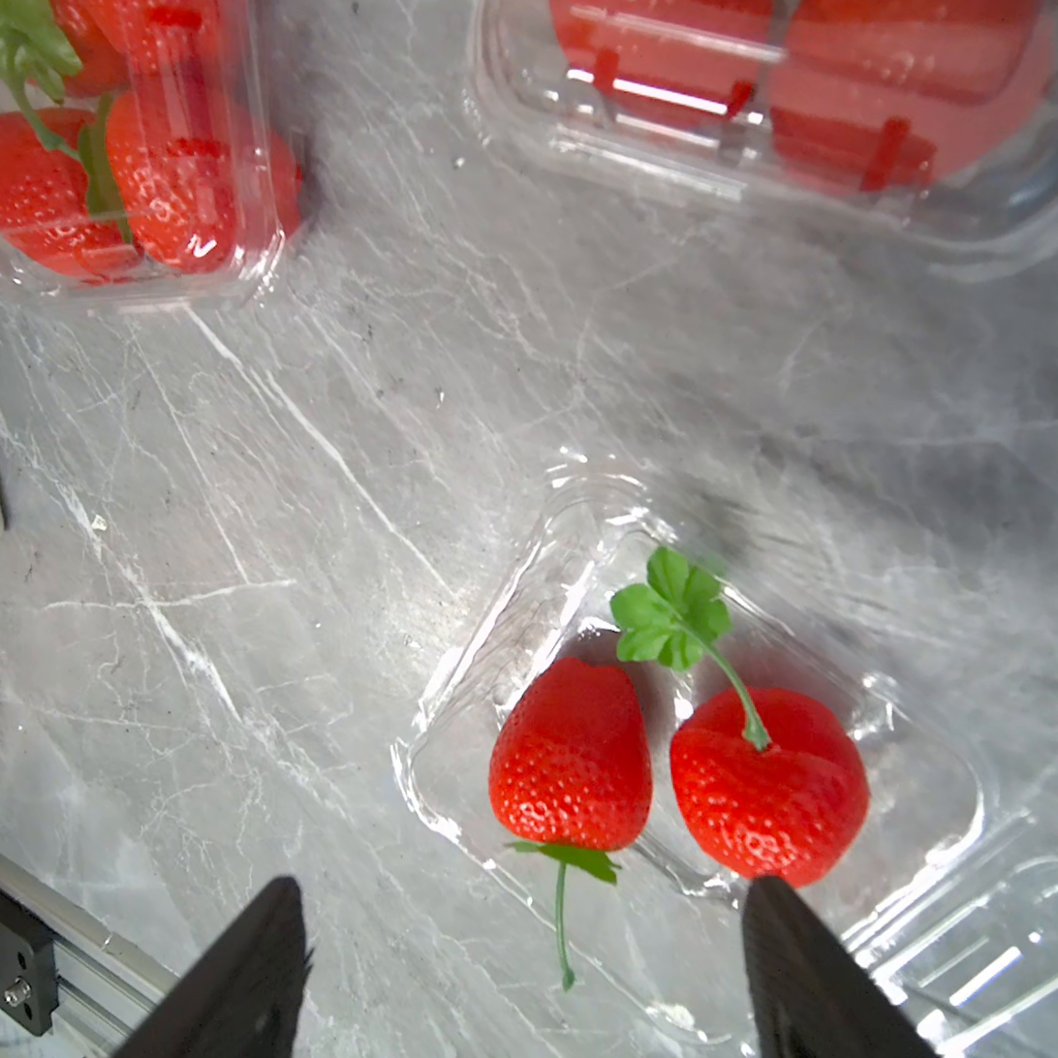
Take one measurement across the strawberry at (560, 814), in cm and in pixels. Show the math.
Real size ≈ 3.5 cm
Edge pixels: (489, 782), (628, 845)
Size in pixels = √((628 − 489)² + (845 − 782)²) = 153 px
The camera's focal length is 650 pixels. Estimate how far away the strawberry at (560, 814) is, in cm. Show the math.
Distance from the camera = focal length × real size ÷ size in pixels = 650 × 3.5 ÷ 153 = 14.9 cm
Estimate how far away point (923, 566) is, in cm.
13.8
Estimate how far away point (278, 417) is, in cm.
19.6
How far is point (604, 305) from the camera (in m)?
0.151
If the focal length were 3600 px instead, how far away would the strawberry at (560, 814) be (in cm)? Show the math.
Distance from the camera = focal length × real size ÷ size in pixels = 3600 × 3.5 ÷ 153 = 82.4 cm
